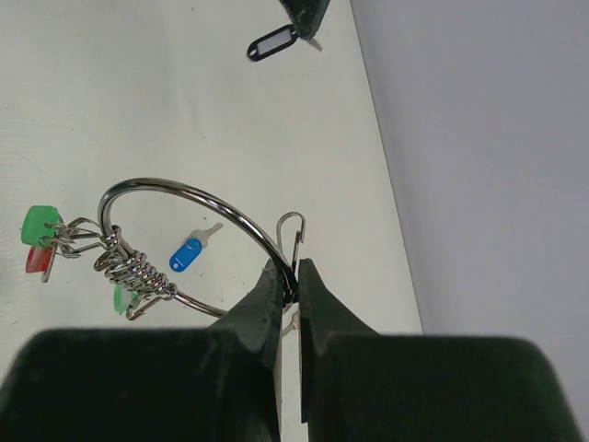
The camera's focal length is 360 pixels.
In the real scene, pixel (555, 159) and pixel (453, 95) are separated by 0.22 m, point to point.
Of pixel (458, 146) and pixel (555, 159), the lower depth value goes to pixel (555, 159).
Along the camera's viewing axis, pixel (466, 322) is 0.73 m out.
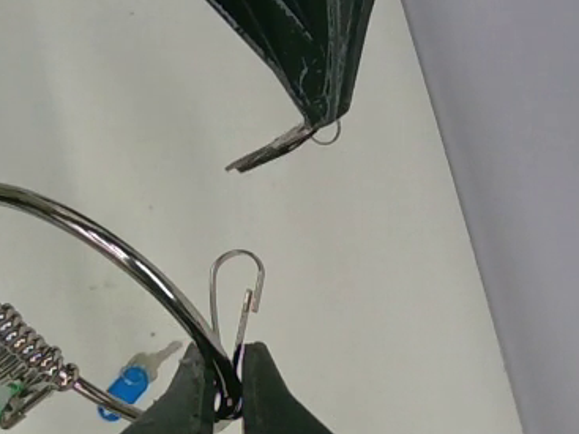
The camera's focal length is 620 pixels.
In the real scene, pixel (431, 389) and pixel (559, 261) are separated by 0.22 m, point to point.
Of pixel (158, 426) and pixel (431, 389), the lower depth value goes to pixel (158, 426).
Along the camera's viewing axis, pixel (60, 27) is 0.53 m out.
